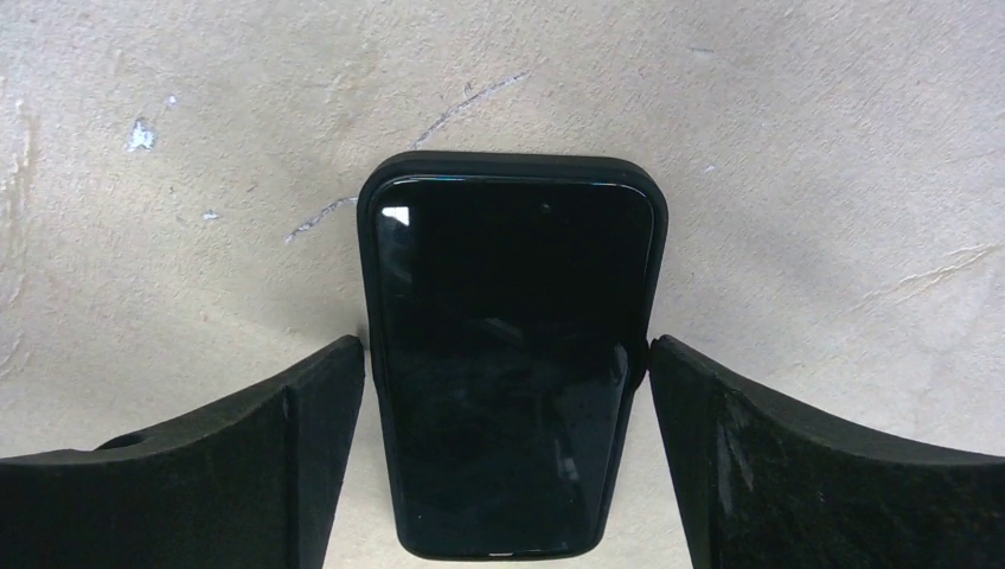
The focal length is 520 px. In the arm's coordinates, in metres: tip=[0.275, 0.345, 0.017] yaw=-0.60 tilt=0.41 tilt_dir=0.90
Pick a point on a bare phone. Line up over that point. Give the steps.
Bare phone: pixel (511, 240)
Where the gripper would land: (506, 345)
Offset right in the picture ~ 0.002 m
Offset up in the picture ~ 0.035 m
Picture right, in the arm's axes = (cos(yaw), sin(yaw)) = (cos(-0.60), sin(-0.60)) = (0.825, -0.565)
Picture up, in the arm's axes = (-sin(yaw), cos(yaw)) = (0.565, 0.825)
Move = offset right * picture right + offset up * picture up = 0.002 * (0.825, -0.565) + 0.035 * (0.565, 0.825) = (0.021, 0.028) m
New position = tip + move = (0.275, 0.345) + (0.021, 0.028) = (0.296, 0.373) m
Distance to move = sqrt(0.021**2 + 0.028**2) = 0.035 m
Lined up already (within 0.02 m)? 0.035 >= 0.02, so no
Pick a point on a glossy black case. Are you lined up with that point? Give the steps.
Glossy black case: pixel (538, 168)
Where the gripper would land: (506, 345)
Offset right in the picture ~ 0.008 m
Offset up in the picture ~ 0.052 m
Picture right, in the arm's axes = (cos(yaw), sin(yaw)) = (cos(-0.60), sin(-0.60)) = (0.825, -0.565)
Picture up, in the arm's axes = (-sin(yaw), cos(yaw)) = (0.565, 0.825)
Move = offset right * picture right + offset up * picture up = 0.008 * (0.825, -0.565) + 0.052 * (0.565, 0.825) = (0.036, 0.038) m
New position = tip + move = (0.275, 0.345) + (0.036, 0.038) = (0.311, 0.383) m
Distance to move = sqrt(0.036**2 + 0.038**2) = 0.052 m
Lined up (within 0.02 m)? 0.052 >= 0.02, so no
